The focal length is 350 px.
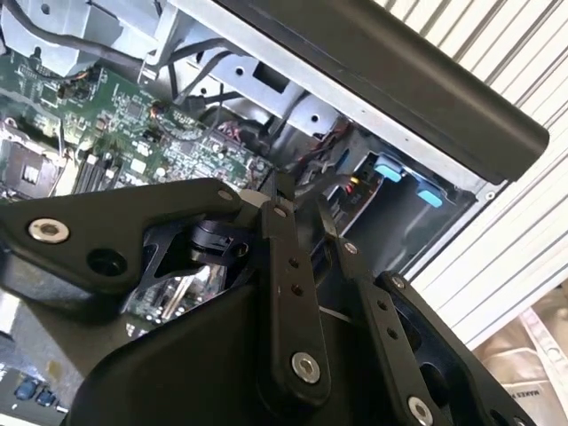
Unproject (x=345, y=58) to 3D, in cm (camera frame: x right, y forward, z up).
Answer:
(3.0, 16.7, 7.3)

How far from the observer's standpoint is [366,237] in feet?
0.984

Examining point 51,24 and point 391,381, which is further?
point 51,24

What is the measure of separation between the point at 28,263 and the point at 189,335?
0.101 feet

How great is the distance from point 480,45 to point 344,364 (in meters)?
0.339

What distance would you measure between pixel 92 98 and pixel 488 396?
0.368 metres

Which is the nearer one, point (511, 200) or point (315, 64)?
point (315, 64)

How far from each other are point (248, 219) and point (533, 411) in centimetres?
68.7

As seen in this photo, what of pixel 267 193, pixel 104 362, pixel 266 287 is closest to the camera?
pixel 104 362

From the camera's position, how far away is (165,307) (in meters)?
0.440

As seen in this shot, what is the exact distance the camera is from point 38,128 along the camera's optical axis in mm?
343

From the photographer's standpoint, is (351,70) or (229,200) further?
(351,70)

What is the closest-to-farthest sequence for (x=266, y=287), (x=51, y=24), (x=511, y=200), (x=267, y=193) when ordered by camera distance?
(x=266, y=287) → (x=267, y=193) → (x=51, y=24) → (x=511, y=200)

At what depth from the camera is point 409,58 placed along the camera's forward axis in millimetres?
167

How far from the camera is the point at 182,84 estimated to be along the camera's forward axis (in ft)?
1.081

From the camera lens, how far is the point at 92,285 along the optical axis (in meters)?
0.062

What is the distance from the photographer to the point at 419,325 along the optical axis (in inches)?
3.98

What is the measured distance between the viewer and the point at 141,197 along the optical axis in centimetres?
8.8

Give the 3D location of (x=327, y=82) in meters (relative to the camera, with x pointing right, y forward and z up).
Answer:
(0.022, 0.173, 0.064)

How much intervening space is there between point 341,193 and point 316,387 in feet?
0.563

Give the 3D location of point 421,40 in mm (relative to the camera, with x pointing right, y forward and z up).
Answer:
(67, 168, 83)

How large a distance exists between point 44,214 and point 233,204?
0.163ft

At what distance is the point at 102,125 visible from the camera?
0.338 m
